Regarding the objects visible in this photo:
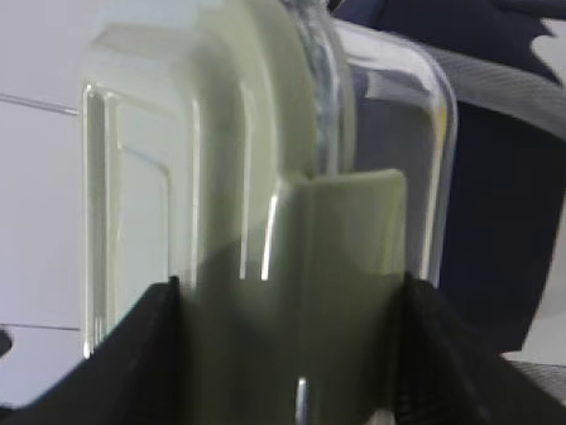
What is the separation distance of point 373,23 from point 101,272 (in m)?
0.120

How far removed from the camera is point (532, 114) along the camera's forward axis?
222 mm

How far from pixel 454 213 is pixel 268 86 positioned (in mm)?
160

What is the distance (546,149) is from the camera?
0.238m

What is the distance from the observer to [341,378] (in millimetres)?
100

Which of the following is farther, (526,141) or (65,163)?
(65,163)

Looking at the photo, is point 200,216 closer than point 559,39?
Yes

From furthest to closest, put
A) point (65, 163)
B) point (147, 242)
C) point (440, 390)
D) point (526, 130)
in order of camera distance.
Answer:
point (65, 163) → point (526, 130) → point (147, 242) → point (440, 390)

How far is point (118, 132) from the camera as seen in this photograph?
0.439ft

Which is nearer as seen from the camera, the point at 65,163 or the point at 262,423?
the point at 262,423

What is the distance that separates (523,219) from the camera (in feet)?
0.802

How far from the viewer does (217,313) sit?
0.332 feet

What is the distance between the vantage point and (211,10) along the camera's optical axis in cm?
10.3

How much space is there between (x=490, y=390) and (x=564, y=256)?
7.63 inches

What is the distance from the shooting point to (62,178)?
3.468 ft

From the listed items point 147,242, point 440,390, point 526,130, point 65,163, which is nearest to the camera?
point 440,390

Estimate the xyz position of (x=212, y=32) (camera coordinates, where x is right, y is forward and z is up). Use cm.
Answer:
(-1.2, 10.3, 3.0)

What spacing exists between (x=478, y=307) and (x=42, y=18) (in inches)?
35.98

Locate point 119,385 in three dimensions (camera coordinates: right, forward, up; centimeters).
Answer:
(-2.1, 8.1, -2.2)

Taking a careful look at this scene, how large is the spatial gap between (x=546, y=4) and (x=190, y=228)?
0.245m

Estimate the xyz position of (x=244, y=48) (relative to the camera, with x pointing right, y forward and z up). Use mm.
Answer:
(-6, 96, 26)

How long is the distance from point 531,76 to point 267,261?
15.8cm

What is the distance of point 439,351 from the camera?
89 mm
